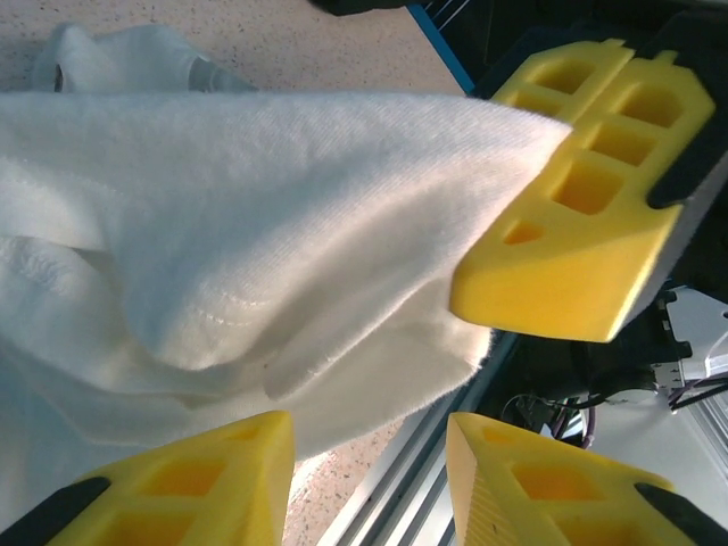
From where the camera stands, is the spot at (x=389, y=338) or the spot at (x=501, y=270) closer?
spot at (x=501, y=270)
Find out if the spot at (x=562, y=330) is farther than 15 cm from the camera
No.
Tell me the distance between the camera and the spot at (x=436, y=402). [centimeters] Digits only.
38.3
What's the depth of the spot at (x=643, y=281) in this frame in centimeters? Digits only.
7.9
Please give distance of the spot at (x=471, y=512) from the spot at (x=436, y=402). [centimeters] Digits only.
32.0
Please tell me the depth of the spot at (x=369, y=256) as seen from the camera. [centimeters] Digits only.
8.9
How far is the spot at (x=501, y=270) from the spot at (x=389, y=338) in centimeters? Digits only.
3.5
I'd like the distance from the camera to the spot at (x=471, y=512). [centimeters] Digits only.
7.4
